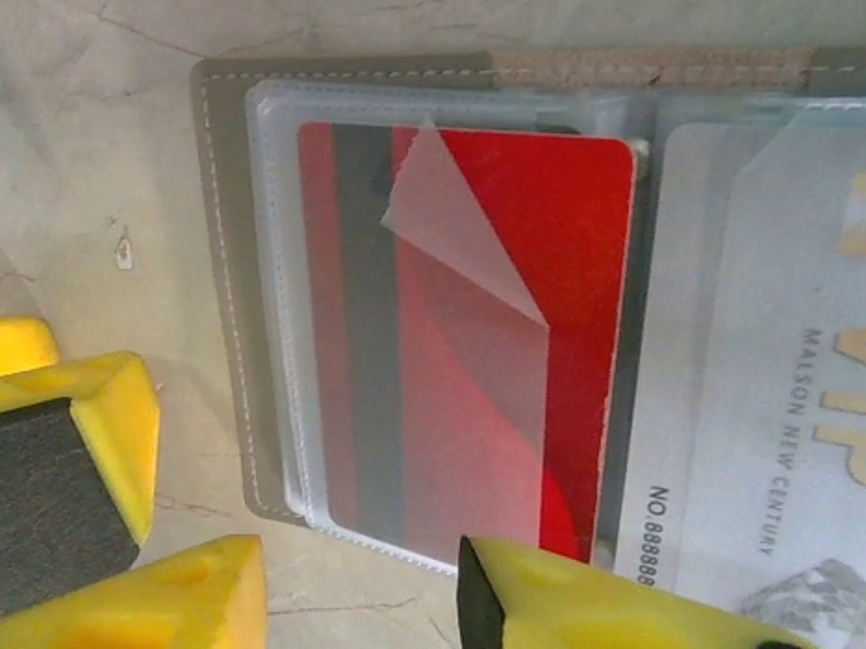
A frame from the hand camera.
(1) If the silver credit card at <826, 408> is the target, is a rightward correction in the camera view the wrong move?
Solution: No.
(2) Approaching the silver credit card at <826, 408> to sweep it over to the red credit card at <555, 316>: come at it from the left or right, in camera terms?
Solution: Right.
